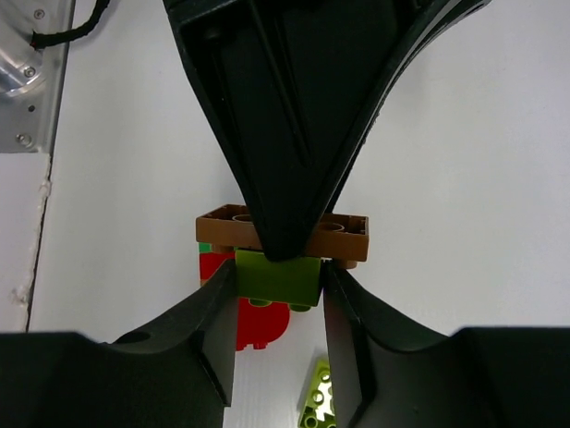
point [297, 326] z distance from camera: 28.5cm
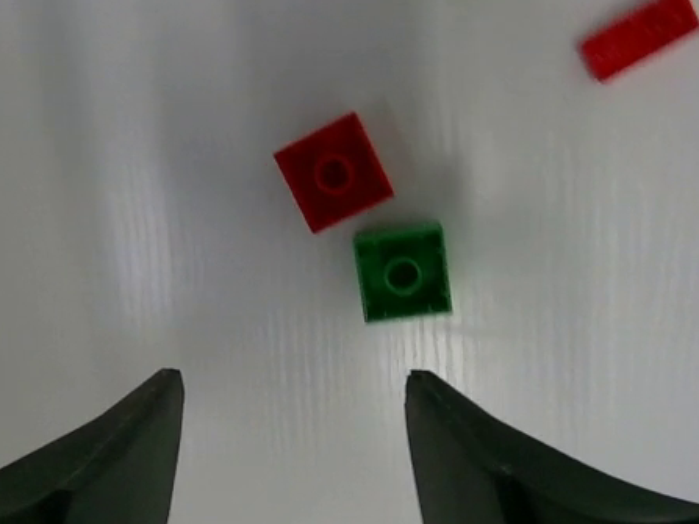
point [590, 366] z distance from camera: 24.5cm
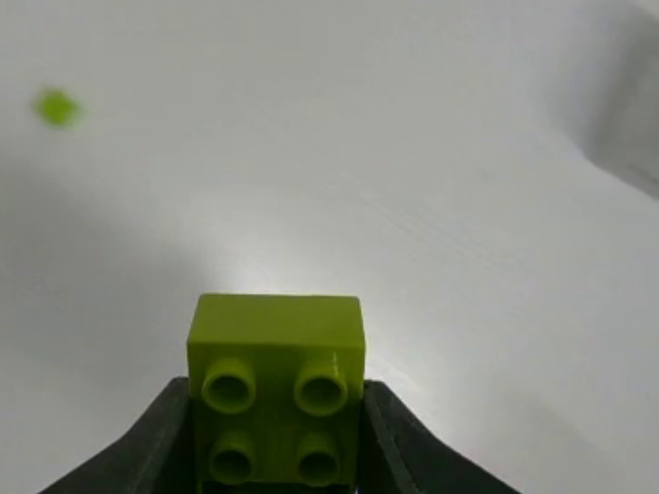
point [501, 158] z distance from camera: 41.6cm
